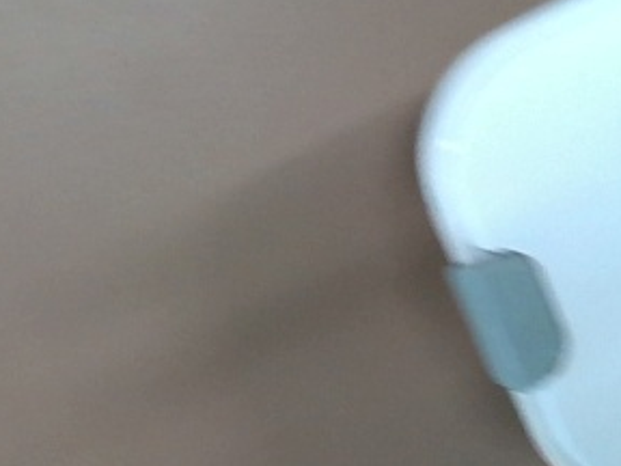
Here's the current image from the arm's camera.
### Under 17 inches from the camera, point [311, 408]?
no

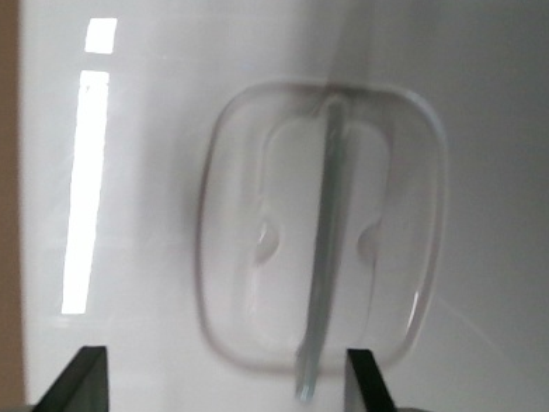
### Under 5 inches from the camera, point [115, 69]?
no

